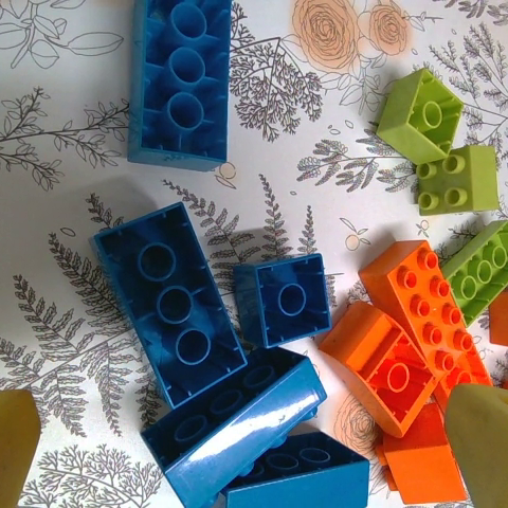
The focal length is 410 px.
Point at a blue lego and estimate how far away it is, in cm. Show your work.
Position in the image: (207, 443)
Edge pixels: (166, 476), (314, 369)
Size in the image = sqrt((314 - 166)^2 + (476 - 369)^2) = 183 px
True size: about 6.2 cm
Distance = focal length * true size / size in the image = 410 * 6.2 / 183 = 13.9 cm
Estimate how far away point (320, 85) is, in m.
0.20
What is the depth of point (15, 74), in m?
0.14
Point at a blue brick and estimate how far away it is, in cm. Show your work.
Position in the image: (280, 295)
Edge pixels: (238, 308), (326, 295)
Size in the image = sqrt((326 - 238)^2 + (308 - 295)^2) = 89 px
True size: about 3.6 cm
Distance = focal length * true size / size in the image = 410 * 3.6 / 89 = 16.6 cm
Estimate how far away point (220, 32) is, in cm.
15.0
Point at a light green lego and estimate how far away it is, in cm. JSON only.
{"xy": [481, 270], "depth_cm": 23.4}
